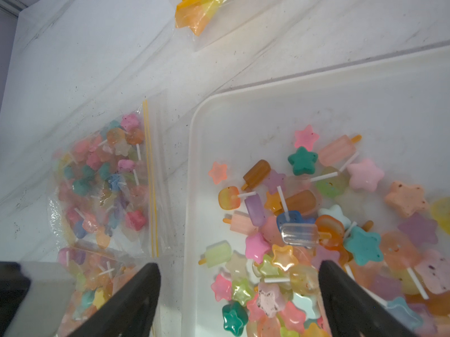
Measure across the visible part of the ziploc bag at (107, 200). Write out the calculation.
Actual span ≈ 16.0 cm
Opposite edges: (95, 131), (117, 257)
Apparent span = √((117 − 95)² + (257 − 131)²) = 128 px
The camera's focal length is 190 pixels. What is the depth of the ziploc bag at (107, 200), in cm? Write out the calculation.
Depth = focal length × actual span ÷ apparent span = 190 × 16.0 ÷ 128 = 23.8 cm
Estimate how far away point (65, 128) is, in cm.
32.7
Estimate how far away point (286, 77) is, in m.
0.189
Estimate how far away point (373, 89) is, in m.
0.156
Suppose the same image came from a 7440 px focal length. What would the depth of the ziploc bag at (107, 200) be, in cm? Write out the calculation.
Depth = focal length × actual span ÷ apparent span = 7440 × 16.0 ÷ 128 = 930.0 cm
